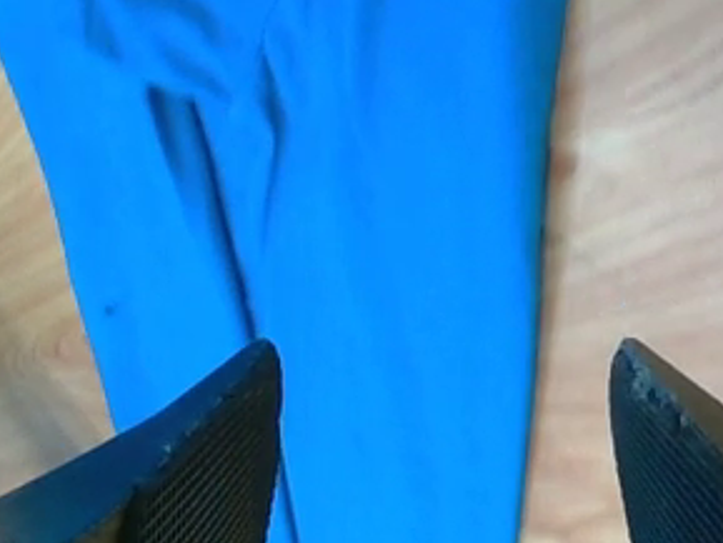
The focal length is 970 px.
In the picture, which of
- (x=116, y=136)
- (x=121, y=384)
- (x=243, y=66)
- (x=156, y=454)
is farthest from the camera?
(x=121, y=384)

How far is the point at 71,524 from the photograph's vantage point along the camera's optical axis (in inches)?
3.19

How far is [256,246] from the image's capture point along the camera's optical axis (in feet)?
1.123

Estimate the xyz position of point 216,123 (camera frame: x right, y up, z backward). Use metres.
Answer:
(-0.046, 0.048, -0.315)

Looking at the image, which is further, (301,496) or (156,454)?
(301,496)

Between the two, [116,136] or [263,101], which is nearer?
[263,101]

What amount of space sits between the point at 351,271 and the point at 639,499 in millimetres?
192

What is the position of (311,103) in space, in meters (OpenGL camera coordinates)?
(-0.014, 0.048, -0.279)

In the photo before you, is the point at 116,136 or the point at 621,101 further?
the point at 116,136

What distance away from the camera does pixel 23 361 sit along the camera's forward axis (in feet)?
1.886

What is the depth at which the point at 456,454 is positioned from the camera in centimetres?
33.3

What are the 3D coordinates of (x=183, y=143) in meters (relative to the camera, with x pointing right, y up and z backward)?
(-0.059, 0.043, -0.332)

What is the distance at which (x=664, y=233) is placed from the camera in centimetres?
23.2

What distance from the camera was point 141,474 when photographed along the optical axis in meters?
0.094

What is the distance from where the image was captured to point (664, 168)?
0.222 meters

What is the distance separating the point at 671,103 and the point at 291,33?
10.9cm

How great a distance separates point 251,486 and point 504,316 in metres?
0.162

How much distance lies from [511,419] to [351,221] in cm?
7.9

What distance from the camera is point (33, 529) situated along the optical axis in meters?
0.081

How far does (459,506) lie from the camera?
1.147 ft

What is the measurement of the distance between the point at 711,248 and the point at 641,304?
3.0 centimetres

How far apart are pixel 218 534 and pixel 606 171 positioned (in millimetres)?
154

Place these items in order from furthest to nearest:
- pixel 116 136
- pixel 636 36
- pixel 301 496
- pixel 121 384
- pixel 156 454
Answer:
pixel 121 384, pixel 301 496, pixel 116 136, pixel 636 36, pixel 156 454
